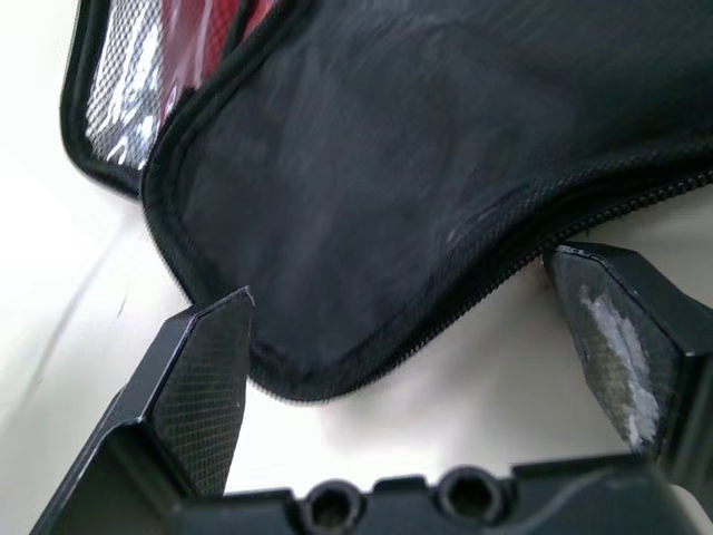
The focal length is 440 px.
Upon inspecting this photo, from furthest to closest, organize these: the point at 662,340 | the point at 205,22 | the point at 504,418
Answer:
the point at 205,22
the point at 504,418
the point at 662,340

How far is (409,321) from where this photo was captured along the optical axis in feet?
0.343

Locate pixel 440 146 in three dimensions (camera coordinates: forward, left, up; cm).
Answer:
(11.7, -2.4, 3.2)

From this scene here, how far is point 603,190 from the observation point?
3.54 inches

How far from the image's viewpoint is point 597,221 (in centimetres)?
8.9

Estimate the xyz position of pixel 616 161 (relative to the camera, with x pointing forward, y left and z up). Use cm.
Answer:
(8.9, -5.4, 2.2)

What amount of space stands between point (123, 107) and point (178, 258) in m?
0.114

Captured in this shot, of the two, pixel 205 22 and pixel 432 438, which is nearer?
pixel 432 438

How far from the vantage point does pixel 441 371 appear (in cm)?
10.8

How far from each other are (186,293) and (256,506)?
0.085 meters

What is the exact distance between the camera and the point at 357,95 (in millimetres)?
135

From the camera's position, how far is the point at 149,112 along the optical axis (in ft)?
0.643

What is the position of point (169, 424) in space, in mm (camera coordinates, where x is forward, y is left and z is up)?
(65, 27, -23)

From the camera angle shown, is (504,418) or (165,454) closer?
(165,454)

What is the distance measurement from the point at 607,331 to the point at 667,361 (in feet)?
0.048

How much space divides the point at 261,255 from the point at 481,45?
85 mm

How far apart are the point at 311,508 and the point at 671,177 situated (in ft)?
0.301

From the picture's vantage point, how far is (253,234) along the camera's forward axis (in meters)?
0.146

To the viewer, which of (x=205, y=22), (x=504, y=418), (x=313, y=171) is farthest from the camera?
(x=205, y=22)

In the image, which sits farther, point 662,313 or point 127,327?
point 127,327

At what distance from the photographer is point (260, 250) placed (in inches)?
5.35

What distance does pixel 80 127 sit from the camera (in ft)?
0.706

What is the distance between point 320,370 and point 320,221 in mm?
45
